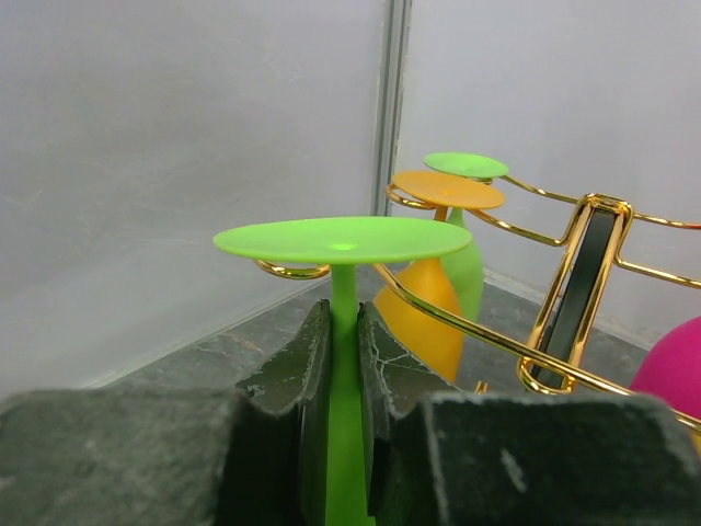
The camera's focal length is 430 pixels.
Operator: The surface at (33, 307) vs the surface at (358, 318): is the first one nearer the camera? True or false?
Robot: False.
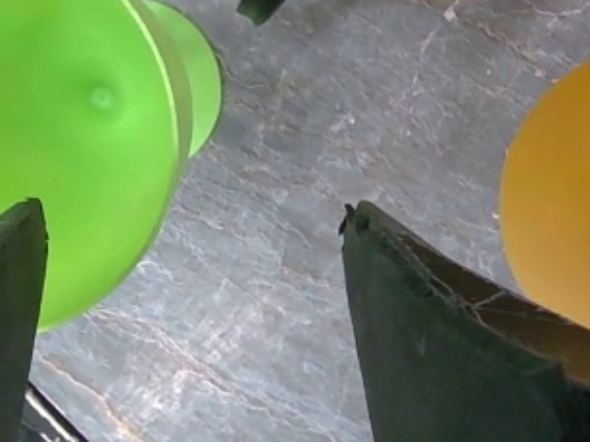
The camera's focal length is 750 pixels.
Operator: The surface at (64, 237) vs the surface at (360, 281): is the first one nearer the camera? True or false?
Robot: False.
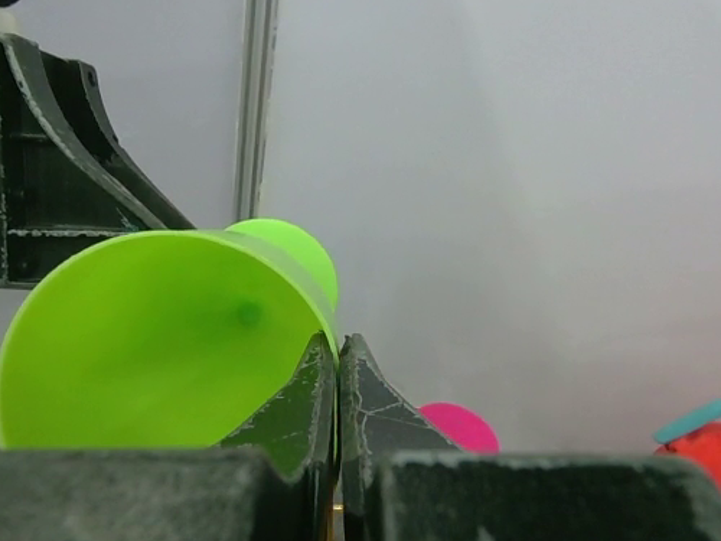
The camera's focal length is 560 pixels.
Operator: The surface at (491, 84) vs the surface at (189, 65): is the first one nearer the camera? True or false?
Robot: True.
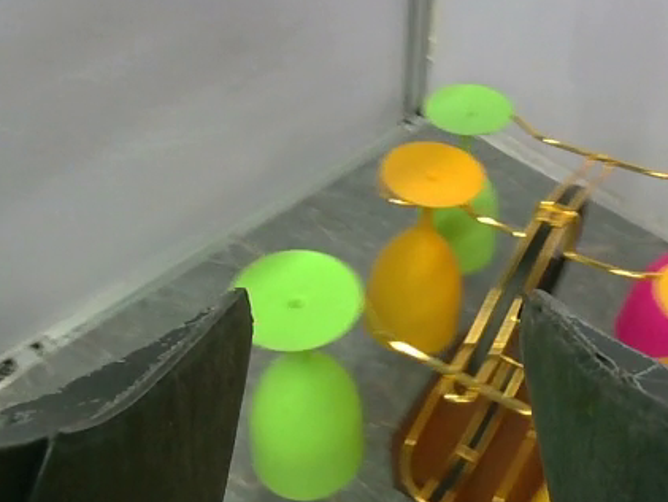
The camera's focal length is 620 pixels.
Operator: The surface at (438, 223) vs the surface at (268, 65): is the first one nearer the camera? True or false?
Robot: True.
